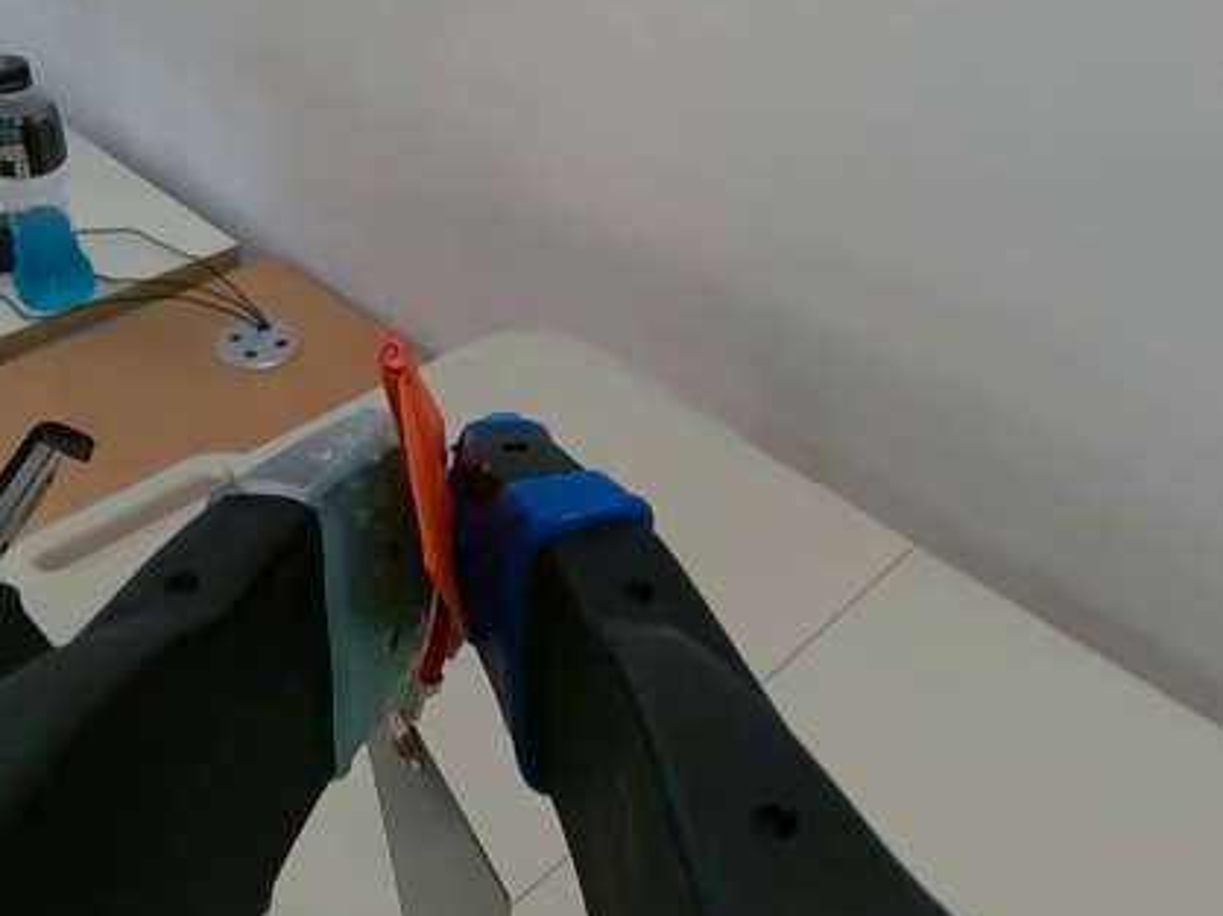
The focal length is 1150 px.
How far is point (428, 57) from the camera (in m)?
0.865
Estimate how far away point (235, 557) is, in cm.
9.3
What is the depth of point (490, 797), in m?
0.447
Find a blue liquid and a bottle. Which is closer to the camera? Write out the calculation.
Blue liquid: at (54, 276), depth ≈ 104.1 cm
Bottle: at (16, 121), depth ≈ 93.1 cm
Comparison: 93.1 < 104.1
Closer to the camera: bottle
